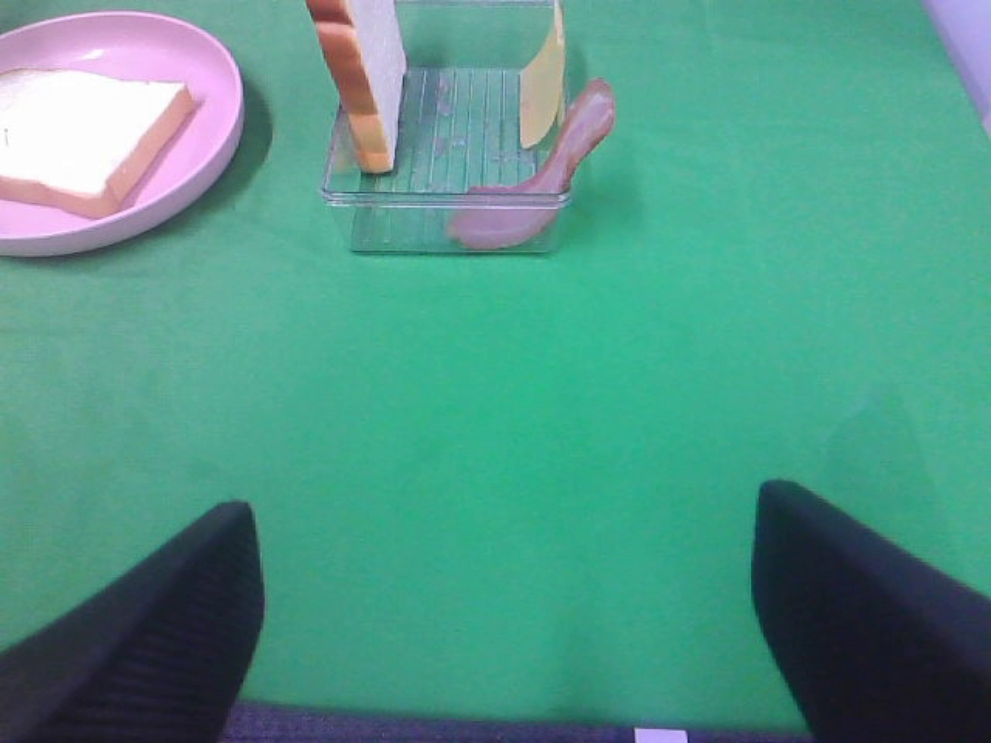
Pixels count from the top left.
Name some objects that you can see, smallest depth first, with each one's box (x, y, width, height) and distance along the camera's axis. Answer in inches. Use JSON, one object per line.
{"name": "bread slice", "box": [307, 0, 100, 173], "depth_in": 16.0}
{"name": "bread slice", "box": [0, 70, 195, 148], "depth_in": 17.8}
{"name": "pink plate", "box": [0, 11, 243, 244], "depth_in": 20.8}

